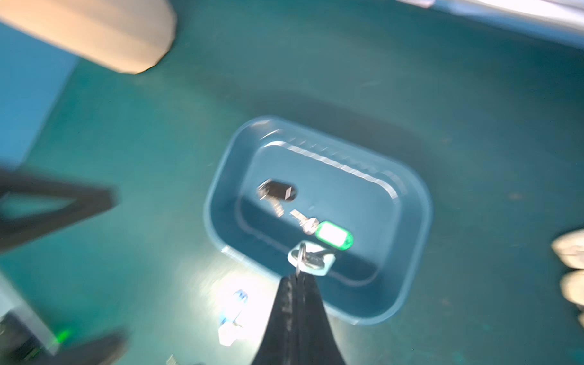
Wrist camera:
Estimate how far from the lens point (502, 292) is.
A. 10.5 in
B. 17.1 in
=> A
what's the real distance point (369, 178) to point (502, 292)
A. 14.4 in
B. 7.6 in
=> B
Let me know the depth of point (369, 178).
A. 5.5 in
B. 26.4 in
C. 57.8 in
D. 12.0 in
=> D
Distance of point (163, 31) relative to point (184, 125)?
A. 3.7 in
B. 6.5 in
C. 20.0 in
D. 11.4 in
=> B
